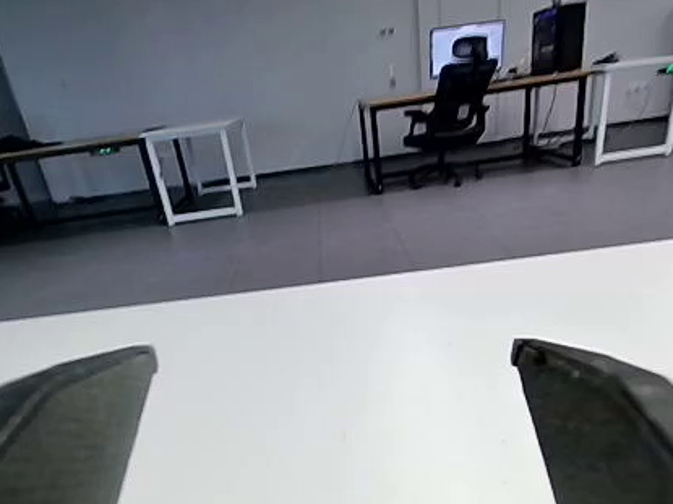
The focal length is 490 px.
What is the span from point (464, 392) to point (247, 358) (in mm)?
170

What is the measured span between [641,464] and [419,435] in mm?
232

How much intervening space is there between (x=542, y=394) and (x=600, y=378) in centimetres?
1.7

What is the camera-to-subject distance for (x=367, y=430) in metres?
0.286

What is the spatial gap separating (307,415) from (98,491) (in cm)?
24.2

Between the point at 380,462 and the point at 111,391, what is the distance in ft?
0.694

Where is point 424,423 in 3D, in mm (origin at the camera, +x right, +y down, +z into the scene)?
(53, 104, 286)

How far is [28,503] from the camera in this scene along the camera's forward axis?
60 mm

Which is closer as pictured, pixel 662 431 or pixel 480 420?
pixel 662 431

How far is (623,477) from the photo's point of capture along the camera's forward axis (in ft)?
0.205

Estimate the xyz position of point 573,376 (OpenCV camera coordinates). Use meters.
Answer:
(0.038, 0.020, 0.076)

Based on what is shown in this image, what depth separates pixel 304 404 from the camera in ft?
1.038

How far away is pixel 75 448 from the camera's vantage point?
0.070m

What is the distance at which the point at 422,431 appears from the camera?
0.280 metres

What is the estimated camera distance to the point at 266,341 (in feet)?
1.324

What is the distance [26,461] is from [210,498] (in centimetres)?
22.1

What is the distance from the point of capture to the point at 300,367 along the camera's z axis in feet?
1.178

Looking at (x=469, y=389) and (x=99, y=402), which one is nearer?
(x=99, y=402)

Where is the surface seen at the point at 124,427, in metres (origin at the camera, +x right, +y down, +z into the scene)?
(-0.037, 0.030, 0.084)

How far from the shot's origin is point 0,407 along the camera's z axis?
64 millimetres
